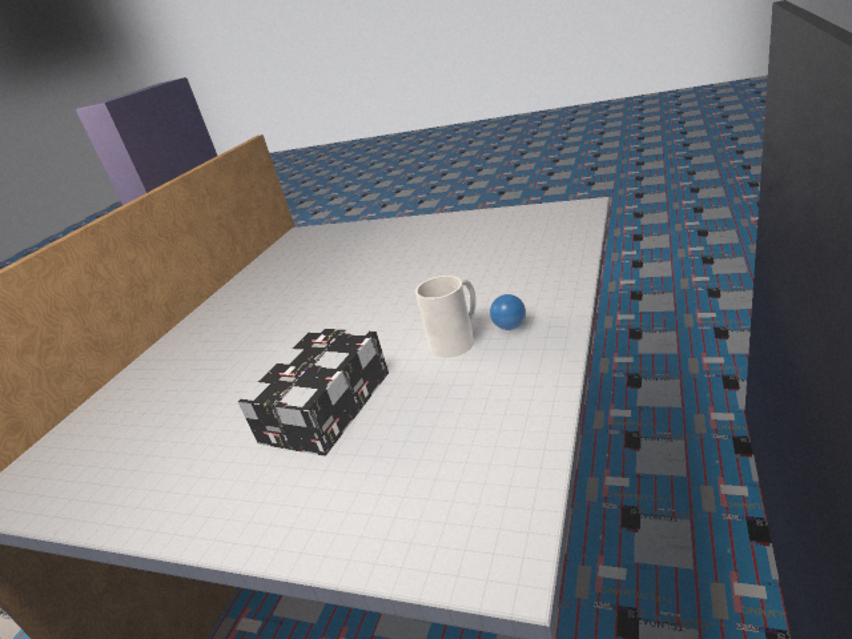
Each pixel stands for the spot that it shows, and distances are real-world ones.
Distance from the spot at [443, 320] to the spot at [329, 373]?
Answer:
Roughly 7.4 inches
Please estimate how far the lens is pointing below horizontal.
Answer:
Roughly 29°
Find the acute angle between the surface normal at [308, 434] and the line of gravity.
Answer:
Roughly 90°
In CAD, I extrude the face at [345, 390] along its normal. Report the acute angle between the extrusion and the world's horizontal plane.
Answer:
Roughly 0°
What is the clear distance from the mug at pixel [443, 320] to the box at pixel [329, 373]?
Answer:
Roughly 3.0 inches
